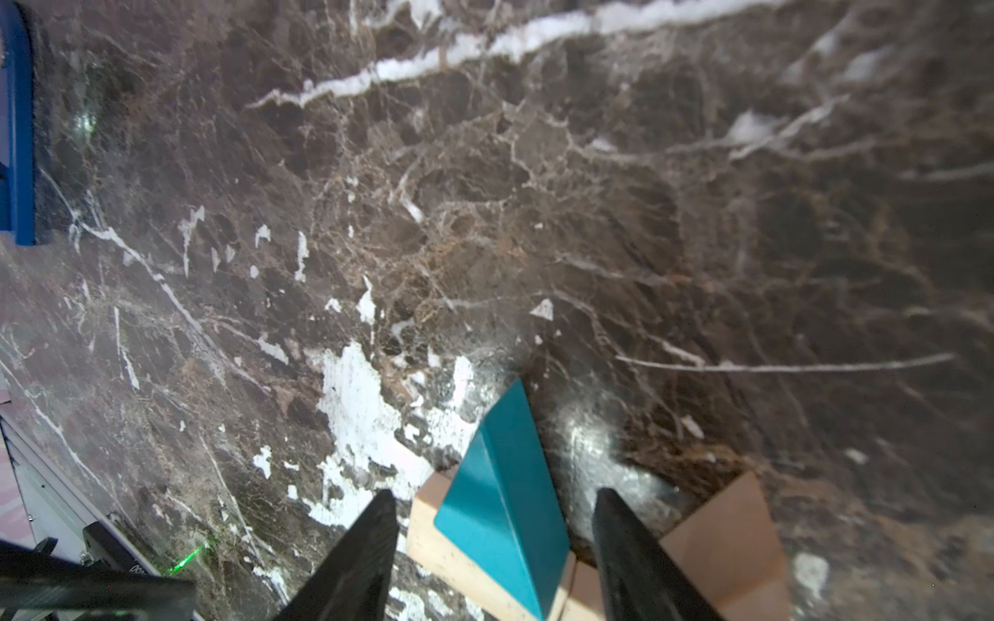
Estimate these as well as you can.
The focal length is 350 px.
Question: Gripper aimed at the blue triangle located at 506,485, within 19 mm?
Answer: Yes

